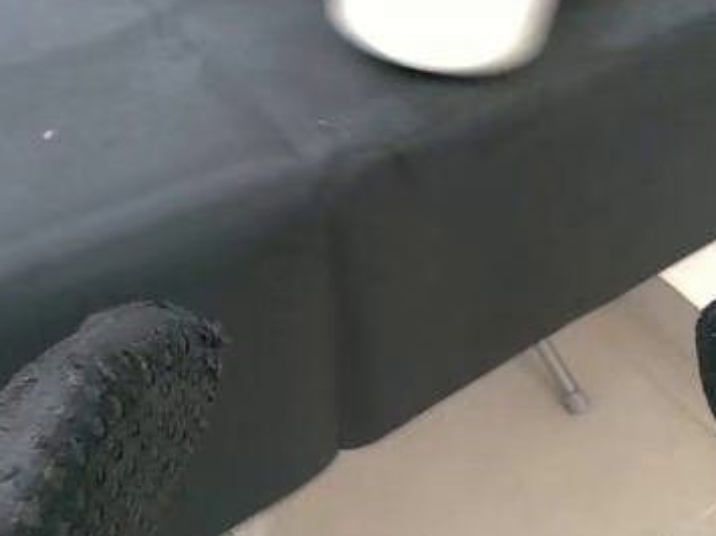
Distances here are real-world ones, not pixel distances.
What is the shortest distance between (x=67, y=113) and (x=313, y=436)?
118 millimetres

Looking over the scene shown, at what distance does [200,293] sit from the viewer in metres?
0.199

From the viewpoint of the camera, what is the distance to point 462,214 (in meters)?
0.236

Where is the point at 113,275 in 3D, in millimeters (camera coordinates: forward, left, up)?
(186, 54, -2)

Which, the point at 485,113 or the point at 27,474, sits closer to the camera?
the point at 27,474

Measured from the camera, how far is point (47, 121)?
0.683ft

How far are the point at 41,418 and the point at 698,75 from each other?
9.78 inches

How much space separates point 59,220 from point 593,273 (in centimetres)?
18.7

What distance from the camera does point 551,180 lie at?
0.249m

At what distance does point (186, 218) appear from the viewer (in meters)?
0.193

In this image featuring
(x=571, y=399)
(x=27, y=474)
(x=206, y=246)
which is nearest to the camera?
(x=27, y=474)

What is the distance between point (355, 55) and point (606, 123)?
0.080 metres

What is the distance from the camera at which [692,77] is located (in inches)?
10.28

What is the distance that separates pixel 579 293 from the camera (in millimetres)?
298

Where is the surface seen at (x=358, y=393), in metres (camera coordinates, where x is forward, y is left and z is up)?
(0.256, -0.001, -0.039)

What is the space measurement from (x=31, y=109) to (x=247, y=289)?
0.235 ft

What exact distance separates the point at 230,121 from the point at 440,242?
6.9 cm

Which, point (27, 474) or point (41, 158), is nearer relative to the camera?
point (27, 474)

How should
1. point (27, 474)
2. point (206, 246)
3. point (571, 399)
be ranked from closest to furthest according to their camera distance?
point (27, 474) → point (206, 246) → point (571, 399)

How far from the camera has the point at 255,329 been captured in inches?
8.47

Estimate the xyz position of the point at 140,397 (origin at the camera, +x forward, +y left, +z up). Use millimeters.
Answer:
(80, 21, -13)

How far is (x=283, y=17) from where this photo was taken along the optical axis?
24.3 cm

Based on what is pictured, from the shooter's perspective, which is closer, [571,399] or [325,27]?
[325,27]
